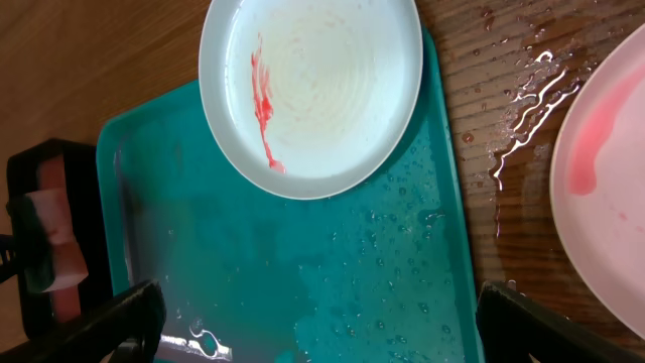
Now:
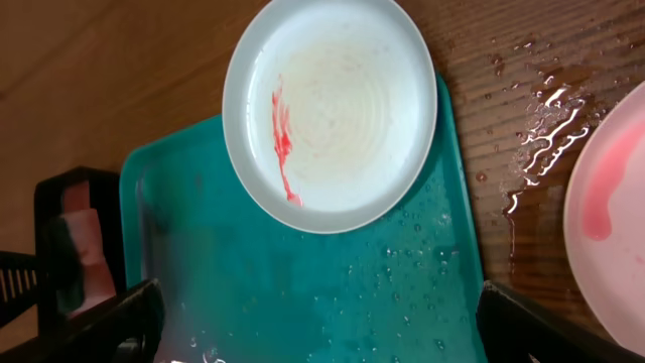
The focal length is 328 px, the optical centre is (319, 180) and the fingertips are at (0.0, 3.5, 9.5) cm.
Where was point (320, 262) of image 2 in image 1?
[304, 229]
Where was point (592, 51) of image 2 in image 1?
[585, 0]
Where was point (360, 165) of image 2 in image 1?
[343, 129]
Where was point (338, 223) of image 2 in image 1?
[321, 189]
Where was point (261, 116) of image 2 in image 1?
[240, 79]
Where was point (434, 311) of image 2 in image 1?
[419, 275]
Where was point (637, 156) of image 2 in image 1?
[628, 108]
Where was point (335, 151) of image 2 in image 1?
[317, 114]
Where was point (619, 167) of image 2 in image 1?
[608, 121]
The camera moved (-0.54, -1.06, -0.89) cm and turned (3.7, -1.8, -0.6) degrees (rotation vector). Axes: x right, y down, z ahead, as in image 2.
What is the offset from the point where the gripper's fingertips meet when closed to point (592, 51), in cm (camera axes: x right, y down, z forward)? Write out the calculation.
In image 1: (585, 0)
Lens distortion: small
With the camera's turn undone = (585, 0) rotated by (-3.7, 1.8, 0.6) degrees = (595, 25)
Parallax in y = 25 - 51 = -26 px
Pixels from centre = 25 - 180 = -155 px
Depth = (focal length * move down - pixels from centre * move ahead) / parallax = (328 * (-1.06) - (-155) * (-0.89)) / (-26) = (-347.68 - 137.95) / (-26) = -485.63 / (-26) = 18.7 cm
Right of the camera = (x - centre x) * depth / focal length = (592 - 319) * 18.7 / 328 = 15.6 cm
Down from the camera = (y - centre y) * depth / focal length = (51 - 180) * 18.7 / 328 = -7.4 cm
Offset = (right, down, depth) - fingertips = (15.6, -7.4, 18.7) - (0.0, 3.5, 9.5) = (15.6, -10.9, 9.2) cm
Is that point where the fingertips would close? no
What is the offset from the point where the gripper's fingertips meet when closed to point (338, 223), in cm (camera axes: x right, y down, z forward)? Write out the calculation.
In image 1: (321, 189)
Lens distortion: small
With the camera's turn undone = (321, 189) rotated by (-3.7, 1.8, 0.6) degrees = (331, 210)
Parallax in y = 210 - 223 = -13 px
Pixels from centre = 210 - 180 = 30 px
Depth = (focal length * move down - pixels from centre * move ahead) / parallax = (328 * (-1.06) - 30 * (-0.89)) / (-13) = (-347.68 - (-26.7)) / (-13) = -320.98 / (-13) = 24.7 cm
Right of the camera = (x - centre x) * depth / focal length = (338 - 319) * 24.7 / 328 = 1.4 cm
Down from the camera = (y - centre y) * depth / focal length = (223 - 180) * 24.7 / 328 = 3.2 cm
Offset = (right, down, depth) - fingertips = (1.4, 3.2, 24.7) - (0.0, 3.5, 9.5) = (1.4, -0.3, 15.2) cm
Is that point where the fingertips would close? no
